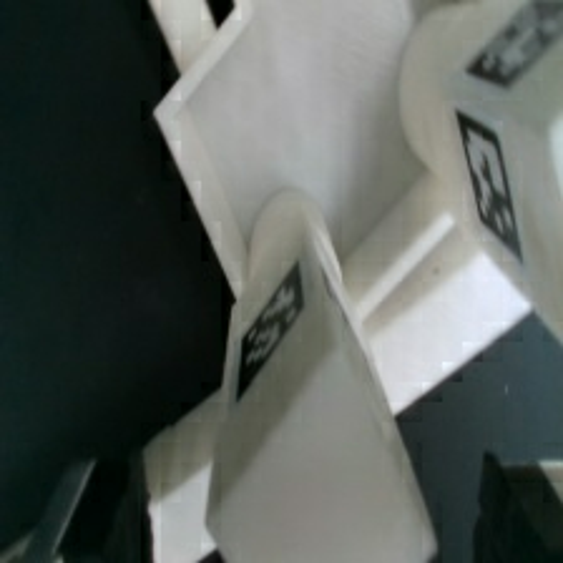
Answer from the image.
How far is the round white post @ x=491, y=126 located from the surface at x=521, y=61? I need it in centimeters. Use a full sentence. The actual distance between the round white post @ x=491, y=126 and the surface at x=521, y=61 is close to 1.0 centimeters.
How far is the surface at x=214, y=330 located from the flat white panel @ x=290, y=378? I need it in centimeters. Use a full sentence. The actual distance between the surface at x=214, y=330 and the flat white panel @ x=290, y=378 is close to 9.4 centimeters.
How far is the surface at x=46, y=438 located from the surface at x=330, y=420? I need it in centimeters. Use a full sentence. The actual distance between the surface at x=46, y=438 and the surface at x=330, y=420 is close to 14.7 centimeters.
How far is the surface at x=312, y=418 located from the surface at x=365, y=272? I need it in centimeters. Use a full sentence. The actual distance between the surface at x=312, y=418 and the surface at x=365, y=272 is close to 8.4 centimeters.
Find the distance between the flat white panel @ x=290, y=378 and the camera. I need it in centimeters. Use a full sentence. The flat white panel @ x=290, y=378 lies at roughly 7.5 centimeters from the camera.
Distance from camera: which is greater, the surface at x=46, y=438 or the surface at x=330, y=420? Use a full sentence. Out of the surface at x=46, y=438 and the surface at x=330, y=420, the one further from the camera is the surface at x=46, y=438.
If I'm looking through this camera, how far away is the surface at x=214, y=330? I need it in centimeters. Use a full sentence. Relative to the camera, the surface at x=214, y=330 sits at a depth of 16.4 centimeters.
